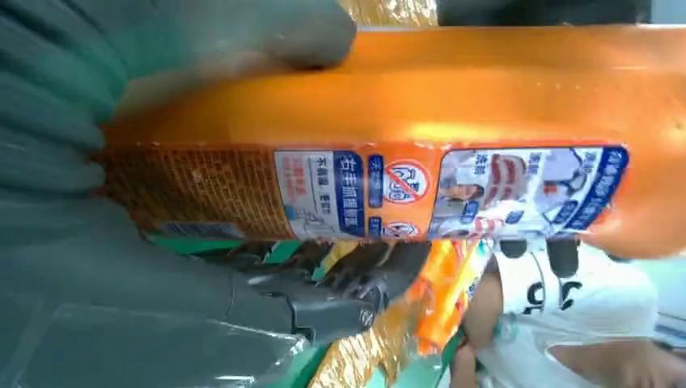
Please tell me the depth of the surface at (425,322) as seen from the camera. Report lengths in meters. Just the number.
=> 0.536
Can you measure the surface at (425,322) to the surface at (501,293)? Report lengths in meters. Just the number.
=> 0.254
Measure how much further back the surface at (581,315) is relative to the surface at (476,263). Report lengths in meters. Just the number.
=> 0.092
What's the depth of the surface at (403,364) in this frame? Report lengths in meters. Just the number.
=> 0.564
